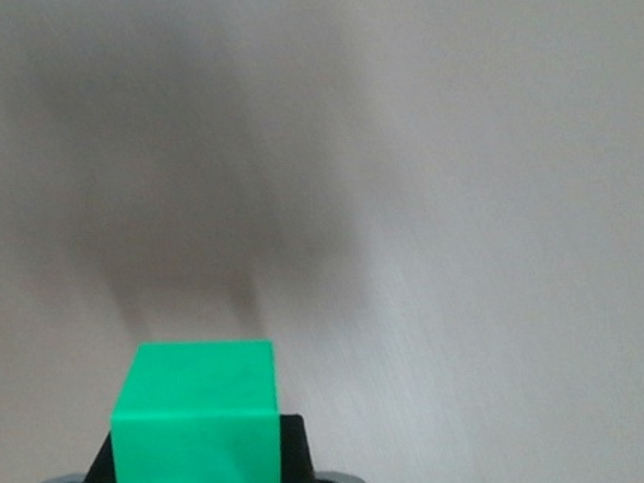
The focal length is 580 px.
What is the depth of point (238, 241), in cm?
21.5
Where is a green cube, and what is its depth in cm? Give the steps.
Location: (194, 423)
Endpoints: (113, 450), (279, 445)
Span in pixels = √((279 − 113)² + (450 − 445)²) = 166 px
Real span ≈ 3.4 cm
Depth = focal length × real span / span in pixels = 580 × 3.4 / 166 = 11.9 cm
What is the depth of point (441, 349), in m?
0.215
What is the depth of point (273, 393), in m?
0.125
